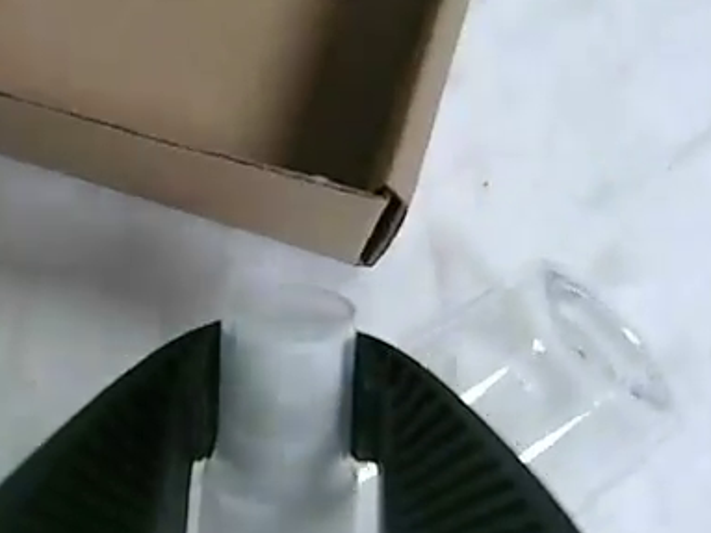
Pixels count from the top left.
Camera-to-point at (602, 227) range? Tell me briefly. 0.200 m from the camera.
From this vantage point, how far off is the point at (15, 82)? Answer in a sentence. I'd say 0.198 m.
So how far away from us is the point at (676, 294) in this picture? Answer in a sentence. The point at (676, 294) sits about 0.197 m away.
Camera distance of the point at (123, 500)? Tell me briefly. Somewhere near 0.099 m.
